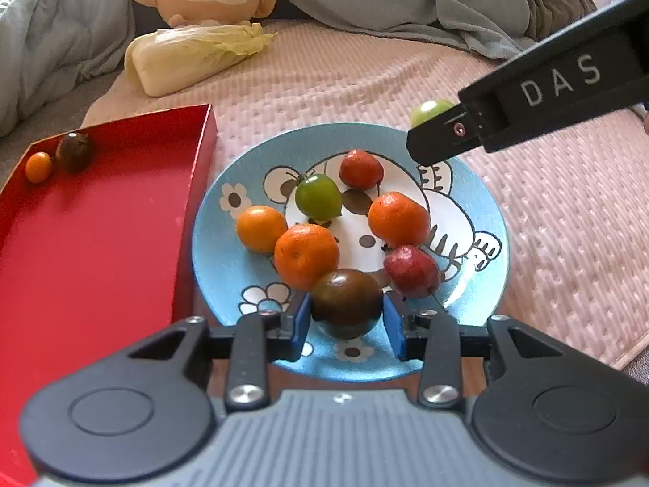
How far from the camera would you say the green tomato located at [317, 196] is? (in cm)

Roughly 22.2 centimetres.

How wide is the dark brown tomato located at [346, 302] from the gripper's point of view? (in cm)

3.3 centimetres wide.

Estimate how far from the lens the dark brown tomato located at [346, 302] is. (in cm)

I'd estimate 14.4 centimetres.

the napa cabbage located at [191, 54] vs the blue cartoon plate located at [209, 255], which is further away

the napa cabbage

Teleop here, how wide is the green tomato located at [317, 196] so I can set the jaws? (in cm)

Something like 3.0 centimetres.

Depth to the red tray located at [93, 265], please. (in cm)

That's 19.7 centimetres.

